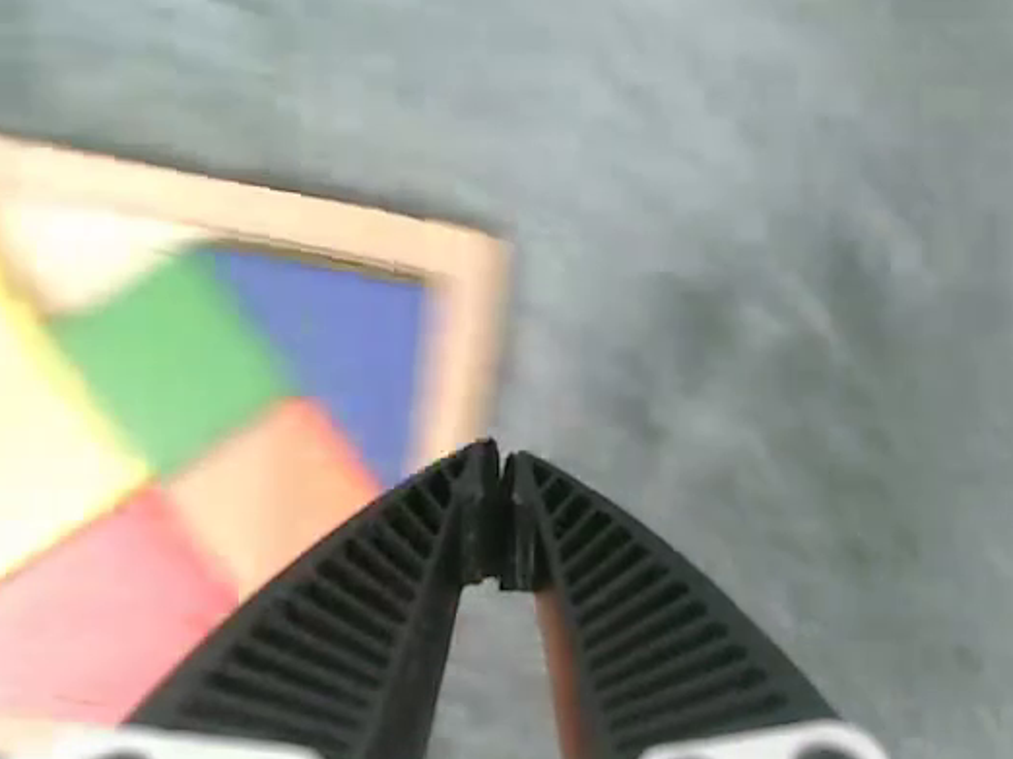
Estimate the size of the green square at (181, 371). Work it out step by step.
True span ≈ 3.6 cm
Endpoints: (125, 289), (226, 436)
Span in pixels = √((226 - 125)² + (436 - 289)²) = 178 px
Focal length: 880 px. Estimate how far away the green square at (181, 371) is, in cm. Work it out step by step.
Distance from the camera = focal length · true span / span in pixels = 880 · 3.6 / 178 = 17.8 cm
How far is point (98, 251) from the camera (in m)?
0.18
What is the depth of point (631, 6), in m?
0.19
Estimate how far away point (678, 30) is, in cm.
19.5
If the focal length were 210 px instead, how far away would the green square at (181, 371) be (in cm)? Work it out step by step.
Distance from the camera = focal length · true span / span in pixels = 210 · 3.6 / 178 = 4.2 cm
